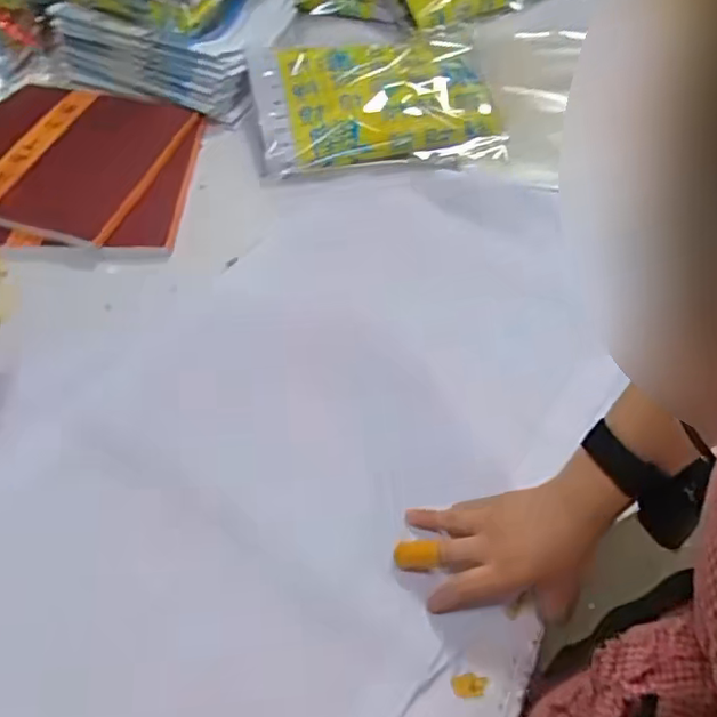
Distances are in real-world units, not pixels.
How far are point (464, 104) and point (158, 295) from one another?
47.3 centimetres

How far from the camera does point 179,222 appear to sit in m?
0.868

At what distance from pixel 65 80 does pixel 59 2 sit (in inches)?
4.14

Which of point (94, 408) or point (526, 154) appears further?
point (526, 154)

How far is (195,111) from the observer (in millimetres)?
931

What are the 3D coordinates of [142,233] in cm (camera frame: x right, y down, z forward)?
(-26.5, -15.6, 83.7)

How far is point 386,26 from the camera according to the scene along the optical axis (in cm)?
106.0

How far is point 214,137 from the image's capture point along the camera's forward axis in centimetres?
93.7

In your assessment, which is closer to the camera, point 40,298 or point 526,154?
point 40,298

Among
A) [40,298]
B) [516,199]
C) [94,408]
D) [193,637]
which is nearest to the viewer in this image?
[193,637]

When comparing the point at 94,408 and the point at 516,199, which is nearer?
the point at 94,408

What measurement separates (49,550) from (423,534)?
0.331 meters

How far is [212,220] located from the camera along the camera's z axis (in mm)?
879

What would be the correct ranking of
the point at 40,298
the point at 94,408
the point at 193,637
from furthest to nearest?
the point at 40,298 → the point at 94,408 → the point at 193,637

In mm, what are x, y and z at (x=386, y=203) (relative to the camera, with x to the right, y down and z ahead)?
(36, -203, 883)

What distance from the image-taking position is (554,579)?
55.8cm

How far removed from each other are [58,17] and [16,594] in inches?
29.84

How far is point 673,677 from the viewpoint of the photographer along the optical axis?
1.196ft

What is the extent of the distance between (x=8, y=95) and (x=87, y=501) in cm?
62.4

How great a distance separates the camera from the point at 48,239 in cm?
81.4

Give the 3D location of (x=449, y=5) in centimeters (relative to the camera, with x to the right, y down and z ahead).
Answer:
(14.5, -56.9, 106.4)

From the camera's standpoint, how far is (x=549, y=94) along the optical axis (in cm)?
94.4

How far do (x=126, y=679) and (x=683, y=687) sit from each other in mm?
453
